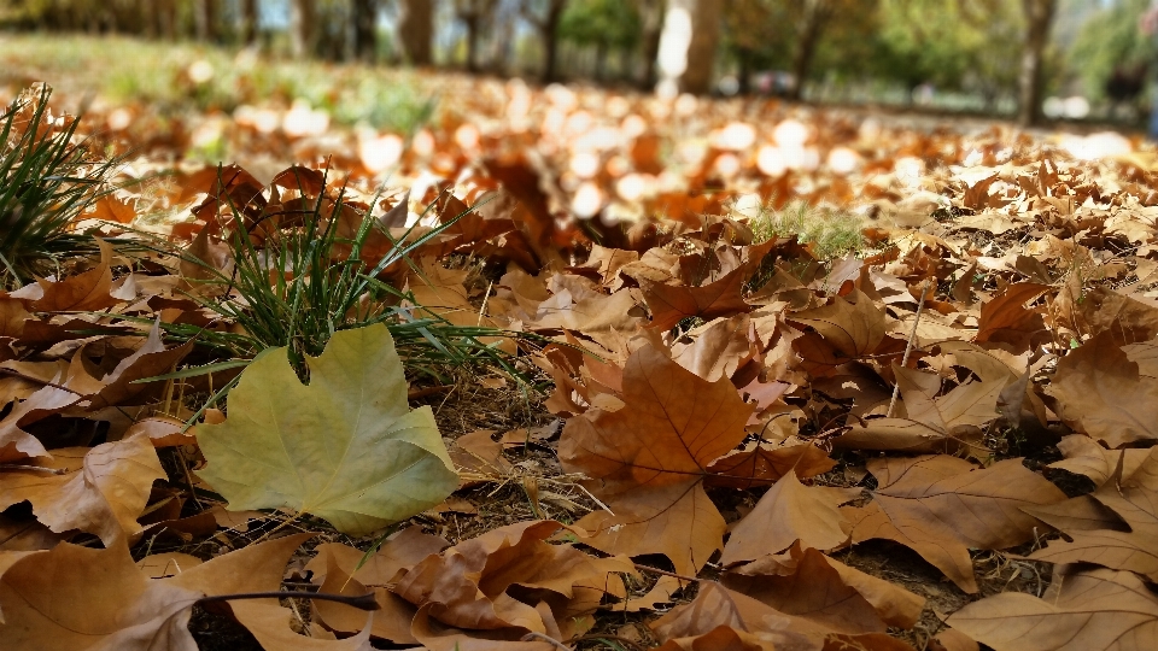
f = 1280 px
1. How far does the camera sit from the clump of grass near (323, 294) in cm?
84.8
2. Please estimate how far the maple leaf near (329, 438) lies from the clump of grass near (323, 294). (Unit: cm)
17.4
3. What's the distance between the dry brown leaf near (504, 569) and the point at (781, 429) in cm?
20.6
4. Compute the depth of the dry brown leaf near (504, 569) in camera coordinates. (Unit: cm)
66.1
5. Is the maple leaf near (329, 438) less than 32 cm away from where the picture was taken?
No.
6. Would the point at (18, 245) be farther from the viewpoint than the point at (380, 535)?
Yes.
